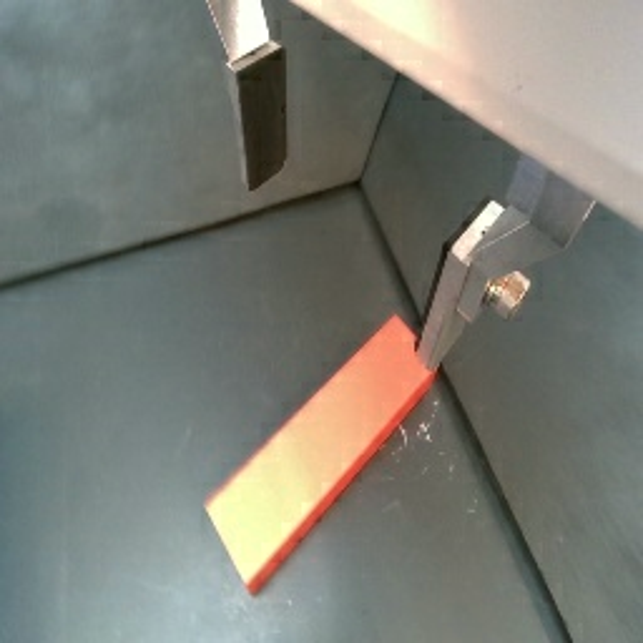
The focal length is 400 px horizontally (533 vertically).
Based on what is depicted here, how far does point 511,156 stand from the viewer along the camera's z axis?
0.26 metres

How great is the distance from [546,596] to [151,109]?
359 millimetres

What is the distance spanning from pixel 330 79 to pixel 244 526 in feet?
0.89

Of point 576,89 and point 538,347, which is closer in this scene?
point 576,89

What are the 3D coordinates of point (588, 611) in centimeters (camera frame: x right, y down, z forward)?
(13.8, 10.8, 19.6)

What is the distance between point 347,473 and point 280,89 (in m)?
0.15

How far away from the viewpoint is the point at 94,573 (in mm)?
217

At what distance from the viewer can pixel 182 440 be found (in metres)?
0.25

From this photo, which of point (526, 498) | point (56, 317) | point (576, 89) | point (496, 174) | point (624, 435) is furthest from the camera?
point (56, 317)

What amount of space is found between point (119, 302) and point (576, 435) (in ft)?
1.01

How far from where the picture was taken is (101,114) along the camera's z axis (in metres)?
0.29

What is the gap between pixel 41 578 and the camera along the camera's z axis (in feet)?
0.71

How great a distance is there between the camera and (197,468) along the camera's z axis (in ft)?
0.80

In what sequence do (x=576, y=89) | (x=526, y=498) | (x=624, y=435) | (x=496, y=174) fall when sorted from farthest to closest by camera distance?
(x=496, y=174) → (x=526, y=498) → (x=624, y=435) → (x=576, y=89)

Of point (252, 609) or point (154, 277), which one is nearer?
point (252, 609)

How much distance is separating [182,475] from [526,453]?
205 mm

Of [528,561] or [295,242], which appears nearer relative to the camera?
[528,561]

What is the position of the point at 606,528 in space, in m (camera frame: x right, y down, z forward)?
(0.148, 0.077, 0.196)

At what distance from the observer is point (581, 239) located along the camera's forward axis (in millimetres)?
226

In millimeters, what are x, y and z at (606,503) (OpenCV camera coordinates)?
(149, 68, 198)

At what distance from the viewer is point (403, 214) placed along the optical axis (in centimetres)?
31.5

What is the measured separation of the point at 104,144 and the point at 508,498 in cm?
33.5

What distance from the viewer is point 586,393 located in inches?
8.35
